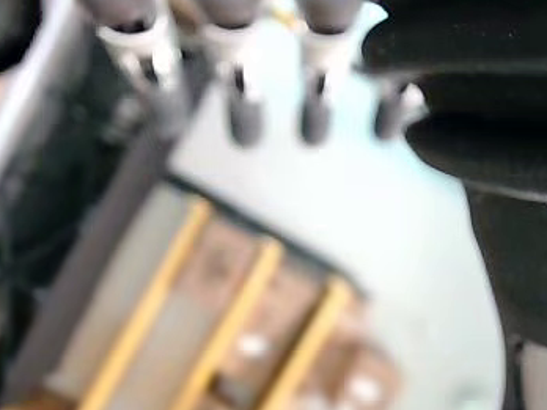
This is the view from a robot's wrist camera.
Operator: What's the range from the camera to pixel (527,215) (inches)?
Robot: 2.7
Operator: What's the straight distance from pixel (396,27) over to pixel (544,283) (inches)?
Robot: 1.7
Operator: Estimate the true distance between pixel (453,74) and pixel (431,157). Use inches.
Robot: 0.5
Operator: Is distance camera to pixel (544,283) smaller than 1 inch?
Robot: No.
